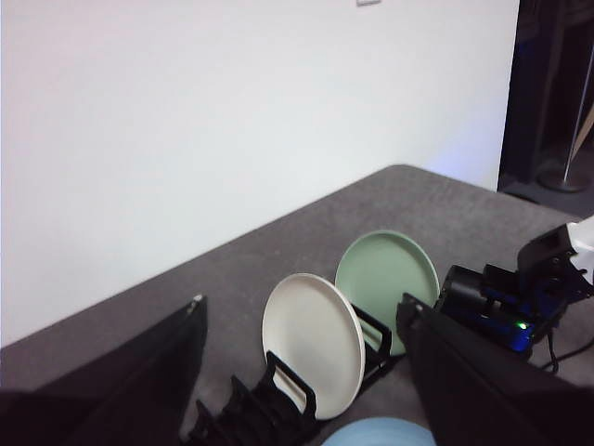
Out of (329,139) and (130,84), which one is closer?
(130,84)

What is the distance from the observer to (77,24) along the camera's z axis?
0.68 metres

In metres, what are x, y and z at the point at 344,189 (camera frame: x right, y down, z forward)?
(0.116, -0.098, 1.195)

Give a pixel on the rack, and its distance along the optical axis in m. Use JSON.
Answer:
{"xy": [279, 409], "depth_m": 0.612}

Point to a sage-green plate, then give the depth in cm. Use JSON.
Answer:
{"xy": [385, 280], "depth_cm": 69.9}

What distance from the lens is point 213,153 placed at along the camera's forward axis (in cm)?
91.2

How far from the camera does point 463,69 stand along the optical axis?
1334 millimetres

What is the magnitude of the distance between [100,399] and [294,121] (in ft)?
3.20

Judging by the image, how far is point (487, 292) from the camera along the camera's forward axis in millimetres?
420

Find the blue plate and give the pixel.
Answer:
[380,435]

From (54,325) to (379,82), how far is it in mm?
951

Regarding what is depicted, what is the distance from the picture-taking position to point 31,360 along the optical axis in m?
0.76

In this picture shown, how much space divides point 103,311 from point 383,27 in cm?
93.0

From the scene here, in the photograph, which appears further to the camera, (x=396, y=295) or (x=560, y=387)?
(x=396, y=295)

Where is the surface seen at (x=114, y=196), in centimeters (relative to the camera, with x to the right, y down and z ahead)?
(-36.6, -5.3, 81.8)

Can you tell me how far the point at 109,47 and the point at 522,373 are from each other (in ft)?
2.63

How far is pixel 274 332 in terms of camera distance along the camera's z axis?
0.66 metres

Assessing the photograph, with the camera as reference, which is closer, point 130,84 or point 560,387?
point 560,387

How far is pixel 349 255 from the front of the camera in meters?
0.73

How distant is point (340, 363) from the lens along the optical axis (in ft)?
1.90
